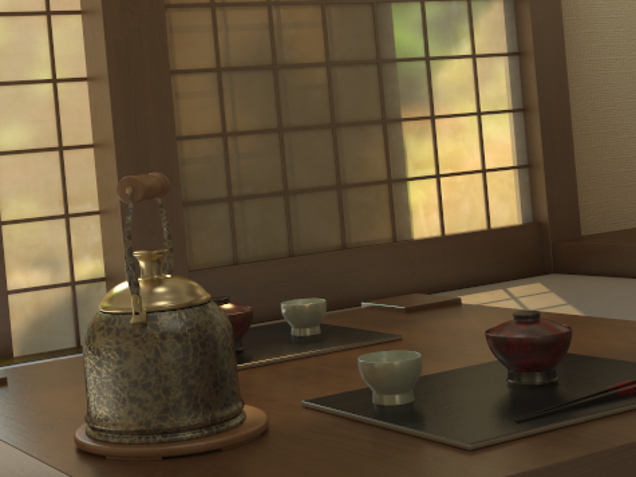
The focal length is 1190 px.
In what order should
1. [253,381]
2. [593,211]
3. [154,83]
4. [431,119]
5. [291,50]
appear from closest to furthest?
1. [253,381]
2. [154,83]
3. [291,50]
4. [431,119]
5. [593,211]

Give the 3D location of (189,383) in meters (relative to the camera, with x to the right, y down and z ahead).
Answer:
(-0.14, 0.15, 1.26)

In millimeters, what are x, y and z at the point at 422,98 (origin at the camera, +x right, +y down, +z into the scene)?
(438, -593, 5080)

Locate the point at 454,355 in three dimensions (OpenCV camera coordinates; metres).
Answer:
(0.19, 0.16, 1.71)

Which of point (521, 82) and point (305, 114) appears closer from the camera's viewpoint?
point (305, 114)

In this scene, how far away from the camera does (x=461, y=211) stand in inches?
205

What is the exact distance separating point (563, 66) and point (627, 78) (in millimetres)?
488

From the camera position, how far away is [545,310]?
14.1ft

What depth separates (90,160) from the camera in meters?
4.35

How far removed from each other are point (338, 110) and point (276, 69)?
33 cm

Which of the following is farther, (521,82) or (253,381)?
(521,82)

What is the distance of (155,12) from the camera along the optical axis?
14.0 ft

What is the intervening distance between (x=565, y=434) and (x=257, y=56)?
354 cm

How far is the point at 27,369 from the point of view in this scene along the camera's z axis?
1843mm

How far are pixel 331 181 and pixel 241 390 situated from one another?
3.29m

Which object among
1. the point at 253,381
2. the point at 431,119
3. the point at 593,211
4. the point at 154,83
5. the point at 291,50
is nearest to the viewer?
the point at 253,381

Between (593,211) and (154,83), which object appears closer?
(154,83)

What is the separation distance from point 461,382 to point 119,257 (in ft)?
9.52

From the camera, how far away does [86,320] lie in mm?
4355

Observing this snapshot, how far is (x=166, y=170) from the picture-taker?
431 centimetres

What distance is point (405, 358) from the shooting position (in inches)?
56.6

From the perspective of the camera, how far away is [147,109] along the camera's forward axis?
4.26 metres

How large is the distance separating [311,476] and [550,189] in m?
4.36
